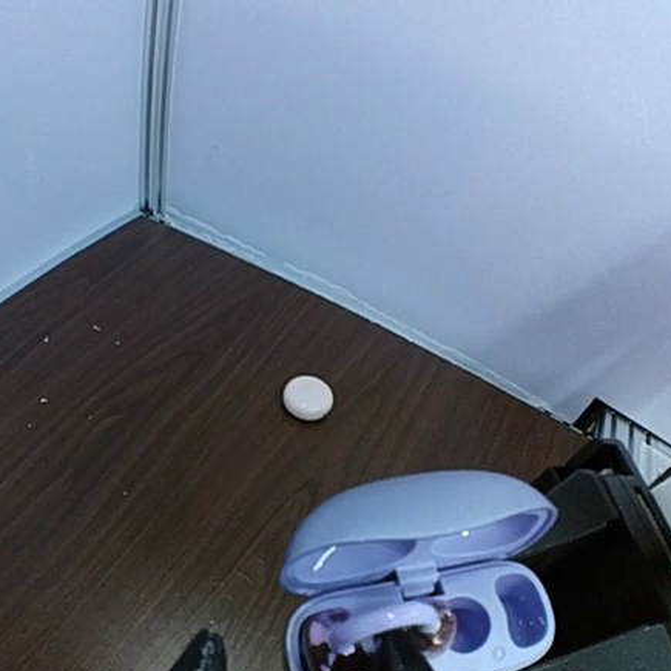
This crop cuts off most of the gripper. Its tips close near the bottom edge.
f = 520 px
How far are the gripper fingertips from the lilac charging case seen at (423, 571)?
Options: 17 millimeters | 33 millimeters | 65 millimeters | 128 millimeters

33 millimeters

Is the arm lined up on the glossy purple earbud seen at (384, 625), give or take 30 millimeters?
Options: Yes | No

Yes

